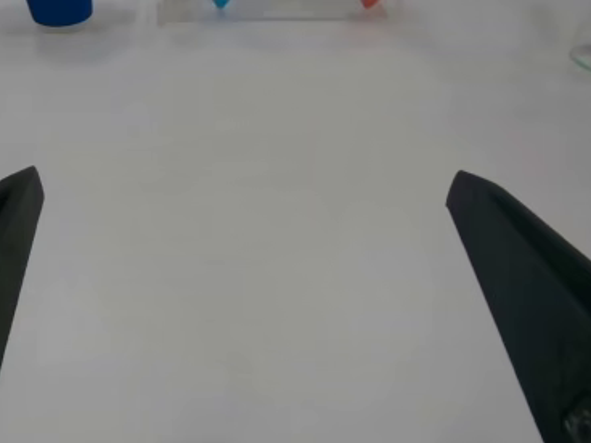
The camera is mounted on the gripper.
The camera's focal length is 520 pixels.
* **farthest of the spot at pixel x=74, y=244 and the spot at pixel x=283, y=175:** spot at pixel x=283, y=175
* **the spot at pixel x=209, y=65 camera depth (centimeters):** 44.3
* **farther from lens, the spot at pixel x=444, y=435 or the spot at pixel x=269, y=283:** spot at pixel x=269, y=283
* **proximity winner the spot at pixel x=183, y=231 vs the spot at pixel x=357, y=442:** spot at pixel x=357, y=442
